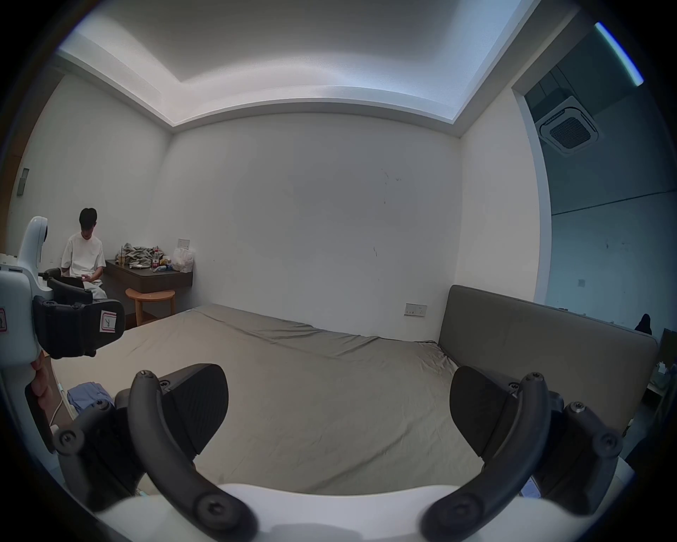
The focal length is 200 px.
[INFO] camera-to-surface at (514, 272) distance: 79cm
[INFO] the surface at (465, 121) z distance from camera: 116cm
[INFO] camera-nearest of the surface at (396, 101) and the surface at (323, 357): The surface at (323, 357)
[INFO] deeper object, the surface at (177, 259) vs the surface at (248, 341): The surface at (177, 259)
